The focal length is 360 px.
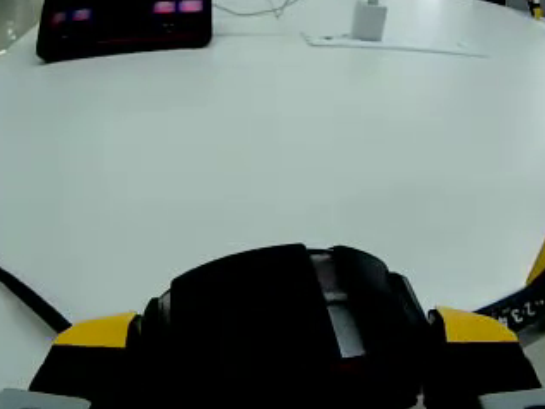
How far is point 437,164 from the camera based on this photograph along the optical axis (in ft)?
0.859

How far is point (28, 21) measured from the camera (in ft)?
9.018

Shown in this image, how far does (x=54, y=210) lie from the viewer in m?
0.208

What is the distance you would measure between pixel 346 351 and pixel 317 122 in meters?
0.243

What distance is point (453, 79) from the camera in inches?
15.39

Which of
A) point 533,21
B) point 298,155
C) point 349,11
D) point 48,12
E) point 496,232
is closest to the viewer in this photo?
point 496,232

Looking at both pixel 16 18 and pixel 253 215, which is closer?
pixel 253 215

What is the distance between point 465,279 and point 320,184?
111 millimetres

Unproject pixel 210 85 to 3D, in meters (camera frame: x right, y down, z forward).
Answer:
(-0.061, -0.115, 0.337)

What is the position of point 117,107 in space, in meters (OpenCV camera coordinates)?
(-0.142, -0.083, 0.300)

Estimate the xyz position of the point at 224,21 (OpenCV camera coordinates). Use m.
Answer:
(-0.077, -0.275, 0.500)

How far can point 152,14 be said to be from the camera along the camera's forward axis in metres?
0.384

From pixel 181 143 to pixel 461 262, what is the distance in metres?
0.210

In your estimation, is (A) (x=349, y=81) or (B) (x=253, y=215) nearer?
(B) (x=253, y=215)

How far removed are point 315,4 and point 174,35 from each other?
352 millimetres

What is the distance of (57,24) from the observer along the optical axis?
0.361 m

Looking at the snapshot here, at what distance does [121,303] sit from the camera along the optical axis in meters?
0.168

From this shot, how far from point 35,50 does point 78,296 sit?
43.3 cm

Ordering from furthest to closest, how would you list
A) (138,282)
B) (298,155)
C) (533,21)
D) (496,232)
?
(533,21), (298,155), (496,232), (138,282)

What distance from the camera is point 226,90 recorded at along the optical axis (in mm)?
329

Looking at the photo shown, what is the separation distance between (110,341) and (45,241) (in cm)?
13.8

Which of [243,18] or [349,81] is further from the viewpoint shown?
[243,18]

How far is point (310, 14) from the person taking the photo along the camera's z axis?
1.816 ft
